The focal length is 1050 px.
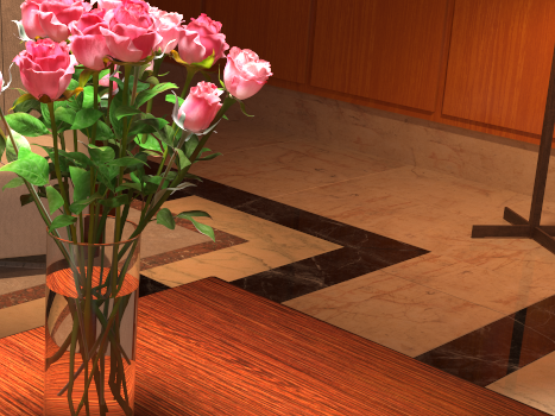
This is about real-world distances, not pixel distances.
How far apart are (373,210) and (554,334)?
126 cm

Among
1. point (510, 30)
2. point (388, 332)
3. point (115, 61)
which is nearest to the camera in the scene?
point (115, 61)

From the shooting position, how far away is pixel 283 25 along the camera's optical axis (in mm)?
5538

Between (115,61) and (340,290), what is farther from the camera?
(340,290)

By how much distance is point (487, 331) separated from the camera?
129 inches

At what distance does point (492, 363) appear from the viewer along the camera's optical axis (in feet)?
9.97

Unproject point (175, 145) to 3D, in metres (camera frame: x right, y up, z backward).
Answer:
(-0.12, 0.08, -1.28)

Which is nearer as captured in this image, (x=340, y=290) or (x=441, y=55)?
(x=340, y=290)

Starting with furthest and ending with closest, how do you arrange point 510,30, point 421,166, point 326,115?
point 326,115 > point 421,166 > point 510,30

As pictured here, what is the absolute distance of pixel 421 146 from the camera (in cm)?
516

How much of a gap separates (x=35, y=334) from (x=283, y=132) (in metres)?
4.10

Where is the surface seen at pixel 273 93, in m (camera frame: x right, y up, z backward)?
(-0.02, 0.62, -5.73)

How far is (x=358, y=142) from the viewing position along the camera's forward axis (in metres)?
5.41

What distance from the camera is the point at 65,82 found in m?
1.08

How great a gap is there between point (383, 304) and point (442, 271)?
43 centimetres

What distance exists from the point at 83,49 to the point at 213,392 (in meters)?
0.62

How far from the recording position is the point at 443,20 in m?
4.90

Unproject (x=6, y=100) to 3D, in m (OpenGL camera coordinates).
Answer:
(-0.95, 0.38, -3.61)

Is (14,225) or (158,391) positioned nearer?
(158,391)

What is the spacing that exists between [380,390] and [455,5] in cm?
352

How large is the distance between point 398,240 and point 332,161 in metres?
1.20

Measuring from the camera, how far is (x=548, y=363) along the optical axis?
3074 mm

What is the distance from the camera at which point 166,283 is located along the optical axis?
11.2 feet
